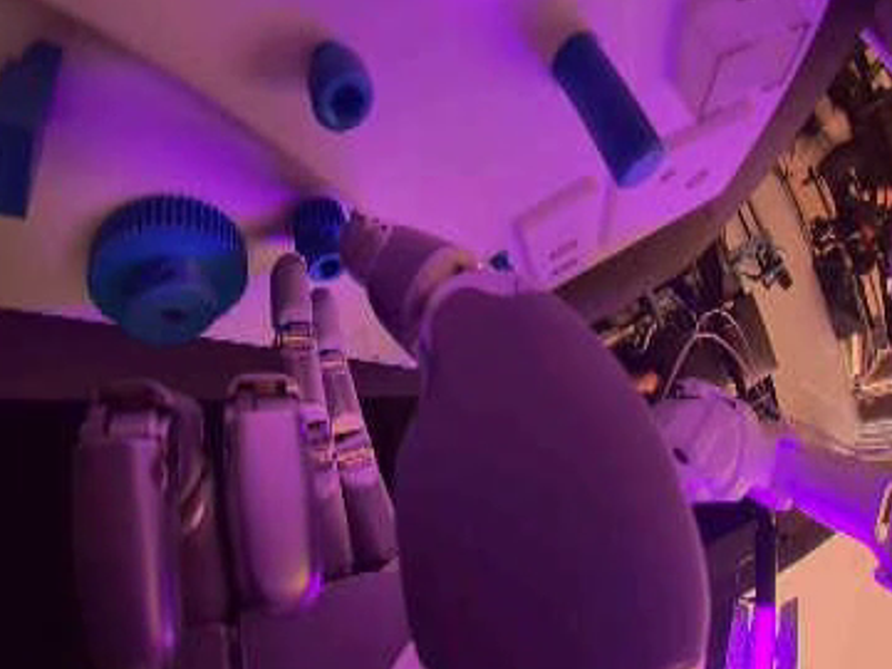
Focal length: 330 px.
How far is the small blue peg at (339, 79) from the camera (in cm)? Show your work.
Actual size ~ 1.6 cm
Opposite edges: (335, 44), (346, 130)
Size in pixels = sqrt((346 - 335)**2 + (130 - 44)**2) = 87 px
Distance = focal length * actual size / size in pixels = 330 * 1.6 / 87 = 6.1 cm
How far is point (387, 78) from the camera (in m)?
0.07
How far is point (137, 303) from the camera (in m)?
0.09
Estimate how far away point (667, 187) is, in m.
0.18
